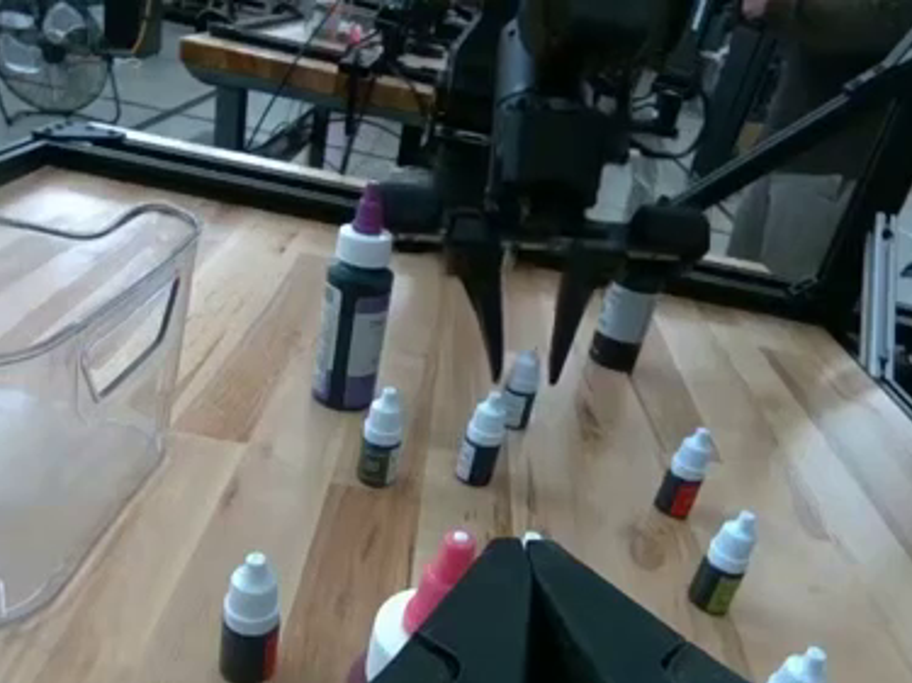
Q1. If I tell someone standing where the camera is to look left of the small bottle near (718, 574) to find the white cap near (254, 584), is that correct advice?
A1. yes

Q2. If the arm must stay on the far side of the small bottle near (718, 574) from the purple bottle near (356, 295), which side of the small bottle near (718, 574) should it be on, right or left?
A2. right

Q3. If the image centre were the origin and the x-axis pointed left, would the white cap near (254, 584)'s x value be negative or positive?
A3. positive

